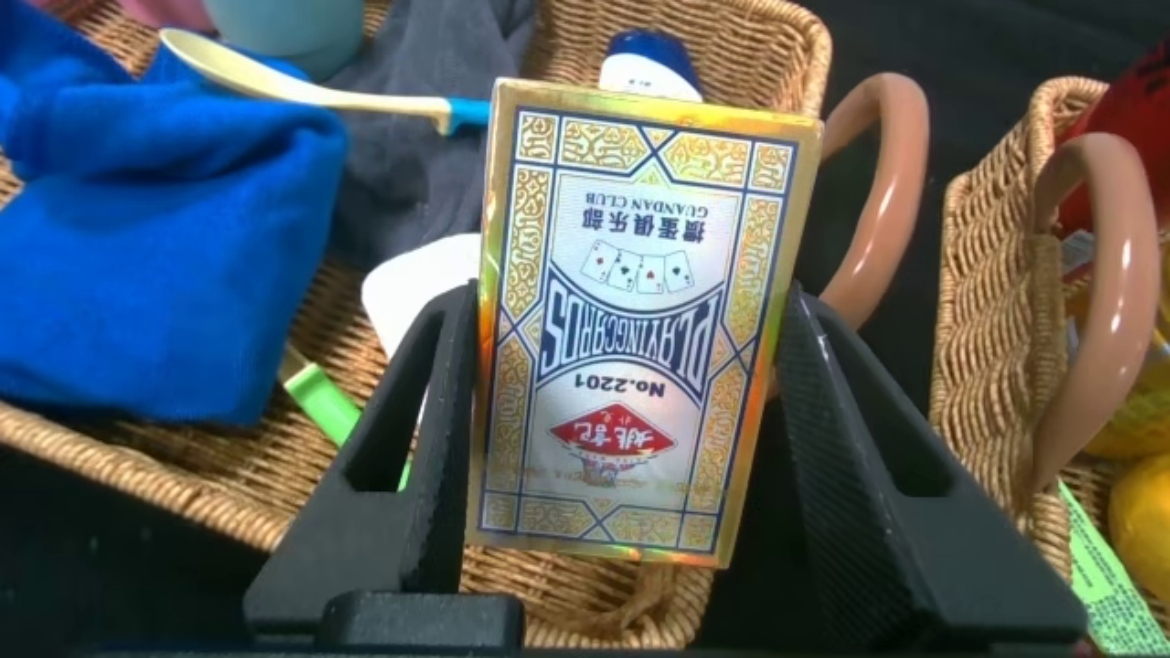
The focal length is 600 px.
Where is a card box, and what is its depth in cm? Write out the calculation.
Pixel: (629, 320)
Endpoints: (609, 554), (659, 100)
Size in the image = sqrt((659 - 609)^2 + (554 - 100)^2) = 457 px
Physical size: about 10.0 cm
Distance = focal length * physical size / size in the image = 600 * 10.0 / 457 = 13.1 cm
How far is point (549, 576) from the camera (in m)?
0.206
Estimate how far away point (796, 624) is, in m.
0.218
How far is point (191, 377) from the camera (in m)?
0.194
